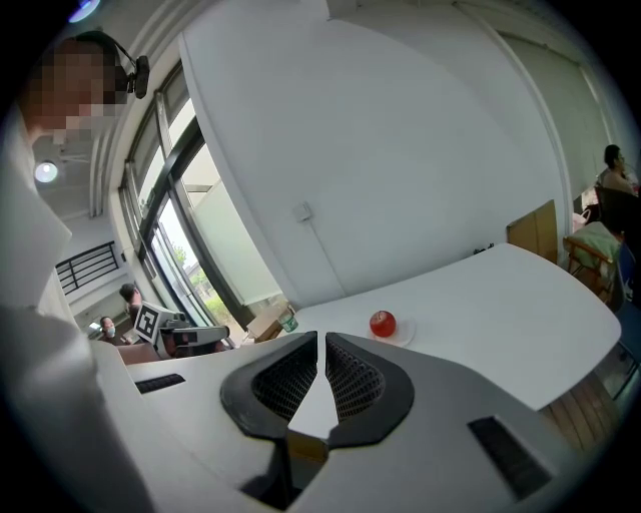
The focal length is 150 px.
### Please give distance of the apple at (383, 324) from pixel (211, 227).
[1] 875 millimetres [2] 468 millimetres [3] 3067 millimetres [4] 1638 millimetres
4

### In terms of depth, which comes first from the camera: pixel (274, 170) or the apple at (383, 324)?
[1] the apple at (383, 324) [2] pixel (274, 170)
1

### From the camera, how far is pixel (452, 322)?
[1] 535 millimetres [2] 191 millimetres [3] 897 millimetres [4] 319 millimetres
4

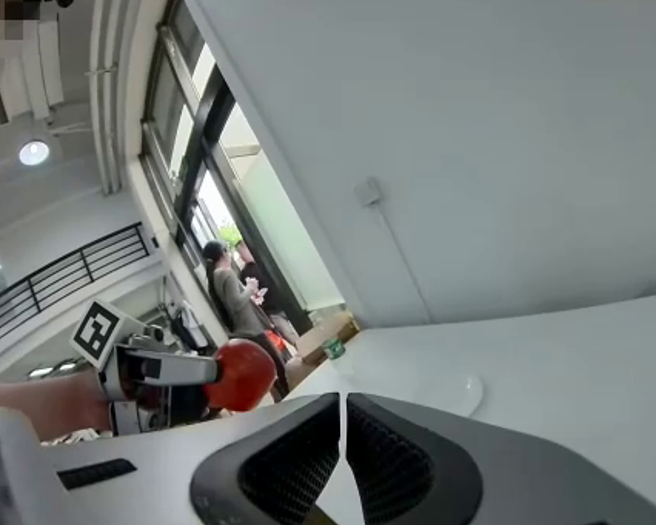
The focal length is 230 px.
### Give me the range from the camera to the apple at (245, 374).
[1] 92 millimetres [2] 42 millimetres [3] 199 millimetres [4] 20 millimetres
3

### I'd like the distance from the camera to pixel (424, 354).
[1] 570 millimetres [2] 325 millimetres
1

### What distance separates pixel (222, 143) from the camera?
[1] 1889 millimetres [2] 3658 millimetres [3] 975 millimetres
1

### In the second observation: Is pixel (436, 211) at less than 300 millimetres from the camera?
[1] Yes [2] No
2

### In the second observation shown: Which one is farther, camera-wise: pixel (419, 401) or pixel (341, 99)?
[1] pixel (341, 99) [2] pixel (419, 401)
1

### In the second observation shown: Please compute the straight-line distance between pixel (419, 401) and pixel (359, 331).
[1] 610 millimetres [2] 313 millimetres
1

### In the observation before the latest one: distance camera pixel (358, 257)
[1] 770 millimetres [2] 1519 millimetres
1

